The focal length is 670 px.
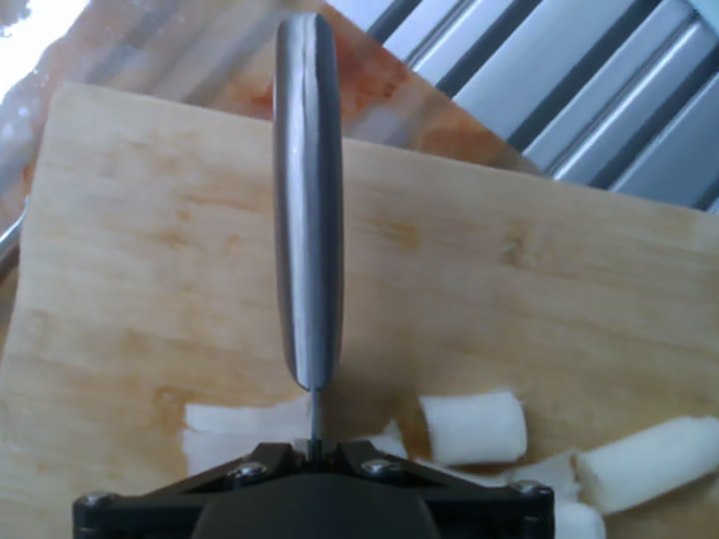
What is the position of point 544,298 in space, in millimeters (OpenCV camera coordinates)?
(76, 12, 284)

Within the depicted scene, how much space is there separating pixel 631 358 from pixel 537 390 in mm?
41

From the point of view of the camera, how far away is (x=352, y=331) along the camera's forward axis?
28.1 centimetres

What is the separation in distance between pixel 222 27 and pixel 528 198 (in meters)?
0.16

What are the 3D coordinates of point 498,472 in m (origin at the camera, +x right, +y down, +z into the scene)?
(0.056, 0.082, 0.277)

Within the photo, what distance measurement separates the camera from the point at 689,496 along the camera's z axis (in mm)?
283

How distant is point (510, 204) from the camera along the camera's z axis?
286mm

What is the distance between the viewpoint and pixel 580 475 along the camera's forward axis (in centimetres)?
27.2

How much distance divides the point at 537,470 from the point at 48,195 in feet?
0.76

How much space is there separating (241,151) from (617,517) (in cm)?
21.5

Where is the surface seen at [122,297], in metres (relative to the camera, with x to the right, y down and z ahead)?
(-0.099, 0.012, 0.279)

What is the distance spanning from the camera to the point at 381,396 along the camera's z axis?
281 mm

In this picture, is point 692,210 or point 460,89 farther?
point 460,89

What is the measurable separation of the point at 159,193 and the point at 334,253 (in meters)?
0.15

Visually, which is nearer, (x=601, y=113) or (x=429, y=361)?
(x=429, y=361)

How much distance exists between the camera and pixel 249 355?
0.918 ft

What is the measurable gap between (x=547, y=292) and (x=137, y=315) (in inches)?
6.73

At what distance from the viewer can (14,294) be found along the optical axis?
294 mm

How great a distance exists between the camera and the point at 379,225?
0.28m

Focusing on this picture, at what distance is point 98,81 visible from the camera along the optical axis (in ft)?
0.99

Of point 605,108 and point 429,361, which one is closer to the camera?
point 429,361
